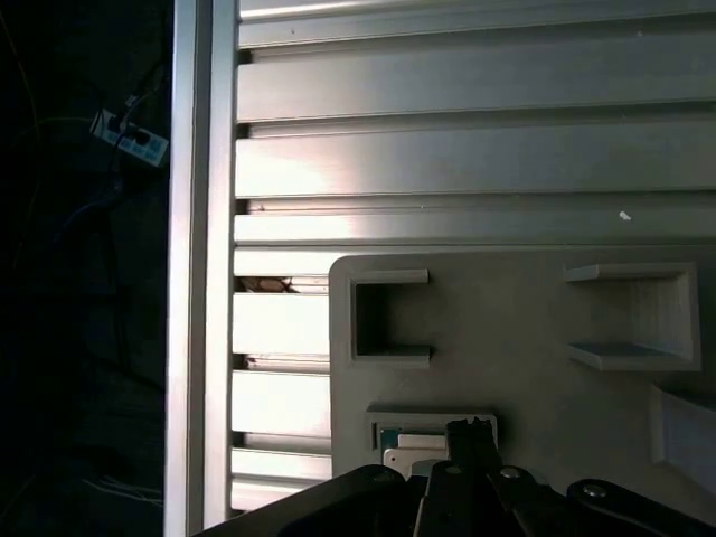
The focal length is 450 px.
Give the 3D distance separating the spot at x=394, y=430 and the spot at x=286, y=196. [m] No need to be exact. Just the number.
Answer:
0.12
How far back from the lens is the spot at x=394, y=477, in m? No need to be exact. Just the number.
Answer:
0.11
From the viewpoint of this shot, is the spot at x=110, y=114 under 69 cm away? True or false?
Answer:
False
